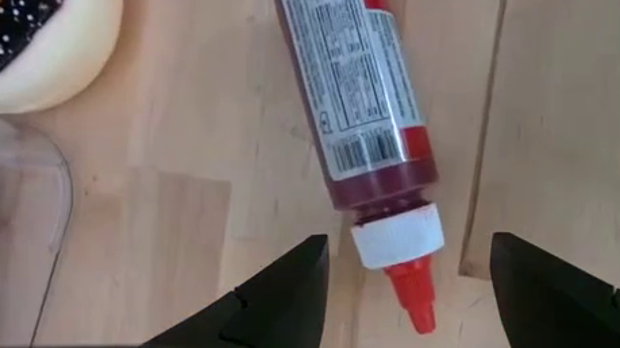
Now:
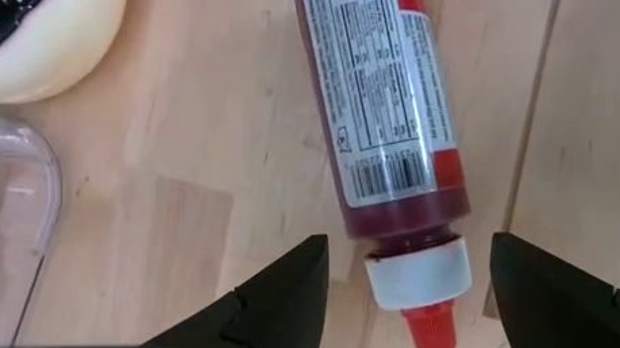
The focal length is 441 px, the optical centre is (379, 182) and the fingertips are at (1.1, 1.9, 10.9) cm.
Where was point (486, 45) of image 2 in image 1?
[446, 37]
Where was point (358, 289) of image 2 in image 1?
[347, 259]
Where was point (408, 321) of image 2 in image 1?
[391, 278]
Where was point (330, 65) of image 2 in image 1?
[309, 59]
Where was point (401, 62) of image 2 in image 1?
[371, 53]
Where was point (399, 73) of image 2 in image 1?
[369, 63]
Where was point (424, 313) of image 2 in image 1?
[405, 269]
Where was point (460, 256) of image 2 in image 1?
[432, 217]
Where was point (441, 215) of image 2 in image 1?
[413, 182]
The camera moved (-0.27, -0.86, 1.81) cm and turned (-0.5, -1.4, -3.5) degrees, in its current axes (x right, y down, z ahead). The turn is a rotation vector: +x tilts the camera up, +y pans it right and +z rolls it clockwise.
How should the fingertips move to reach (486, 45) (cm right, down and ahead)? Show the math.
Same point in image 1: (446, 37)
Lens distortion: small
Corrected for the turn = (446, 37) rotated by (0.5, 1.4, 3.5) degrees = (466, 37)
Shift in x = 466 - 486 = -20 px
Pixels from centre = 466 - 379 = 87 px
Depth = (focal length * move right - pixels from centre * move ahead) / shift = (441 * (-0.27) - 87 * 1.81) / (-20) = (-119.07 - 157.47) / (-20) = -276.54 / (-20) = 13.8 cm
Right of the camera = (x - centre x) * depth / focal length = (486 - 379) * 13.8 / 441 = 3.3 cm
Down from the camera = (y - centre y) * depth / focal length = (45 - 182) * 13.8 / 441 = -4.3 cm
Offset = (right, down, depth) - fingertips = (3.3, -4.3, 13.8) - (1.1, 1.9, 10.9) = (2.2, -6.2, 2.9) cm
Would closing now pinch that exact spot? no
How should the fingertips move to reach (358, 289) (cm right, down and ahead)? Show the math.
Same point in image 1: (347, 259)
Lens distortion: small
Corrected for the turn = (347, 259) rotated by (0.5, 1.4, 3.5) degrees = (353, 253)
Shift in y = 253 - 289 = -36 px
Pixels from centre = 253 - 182 = 71 px
Depth = (focal length * move down - pixels from centre * move ahead) / shift = (441 * (-0.86) - 71 * 1.81) / (-36) = (-379.26 - 128.51) / (-36) = -507.77 / (-36) = 14.1 cm
Right of the camera = (x - centre x) * depth / focal length = (358 - 379) * 14.1 / 441 = -0.7 cm
Down from the camera = (y - centre y) * depth / focal length = (289 - 182) * 14.1 / 441 = 3.4 cm
Offset = (right, down, depth) - fingertips = (-0.7, 3.4, 14.1) - (1.1, 1.9, 10.9) = (-1.8, 1.5, 3.2) cm
Would closing now pinch that exact spot? no
